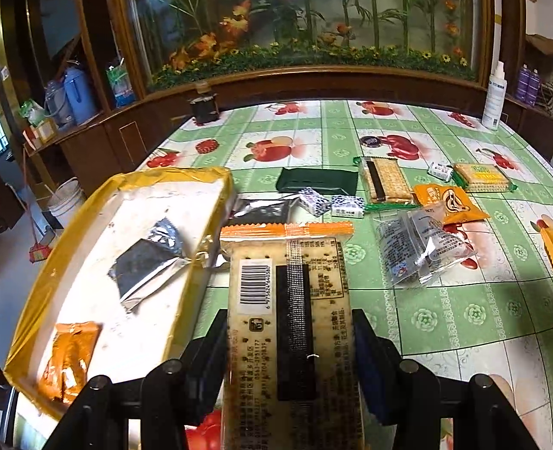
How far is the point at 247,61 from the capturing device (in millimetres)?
1102

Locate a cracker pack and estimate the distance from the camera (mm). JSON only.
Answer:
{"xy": [383, 179], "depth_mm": 280}

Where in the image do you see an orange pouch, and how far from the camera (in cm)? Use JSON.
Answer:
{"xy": [449, 201], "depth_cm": 24.9}

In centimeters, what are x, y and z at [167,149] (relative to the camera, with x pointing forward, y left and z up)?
(47.0, 21.1, 14.8)

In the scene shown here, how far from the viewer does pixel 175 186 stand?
1.062 feet

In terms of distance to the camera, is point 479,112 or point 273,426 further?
point 479,112

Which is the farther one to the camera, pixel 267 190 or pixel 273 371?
pixel 267 190

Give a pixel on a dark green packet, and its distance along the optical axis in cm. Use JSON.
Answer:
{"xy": [318, 179], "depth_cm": 31.3}

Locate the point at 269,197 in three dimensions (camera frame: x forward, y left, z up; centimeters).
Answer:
(31.1, 0.8, 3.2)

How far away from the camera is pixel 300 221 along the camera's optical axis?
275 mm

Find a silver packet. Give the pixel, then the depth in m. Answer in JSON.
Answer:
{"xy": [148, 257], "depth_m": 0.224}

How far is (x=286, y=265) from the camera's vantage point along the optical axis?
0.390 feet

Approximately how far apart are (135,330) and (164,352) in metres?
0.07

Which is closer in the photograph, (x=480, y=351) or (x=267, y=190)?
(x=480, y=351)

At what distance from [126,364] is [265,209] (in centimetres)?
19.4

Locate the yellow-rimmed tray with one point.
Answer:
[213,240]

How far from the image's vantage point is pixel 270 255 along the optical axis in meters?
0.12

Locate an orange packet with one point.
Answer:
(66, 360)

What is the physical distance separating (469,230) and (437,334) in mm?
137

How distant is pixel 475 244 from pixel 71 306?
44.2cm

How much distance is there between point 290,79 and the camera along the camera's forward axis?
1.10m

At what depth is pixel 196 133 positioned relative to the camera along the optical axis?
0.52m

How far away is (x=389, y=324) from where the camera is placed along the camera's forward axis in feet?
0.58
